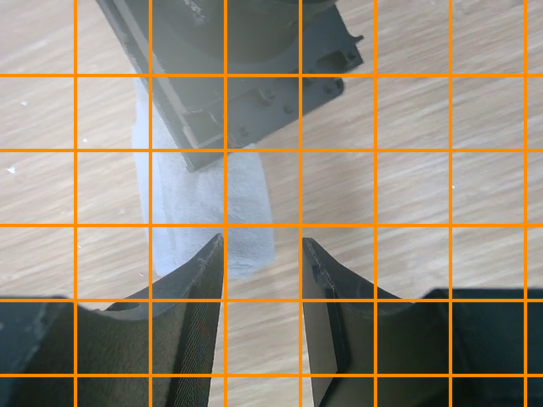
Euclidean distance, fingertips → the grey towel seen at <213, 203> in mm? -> 60mm
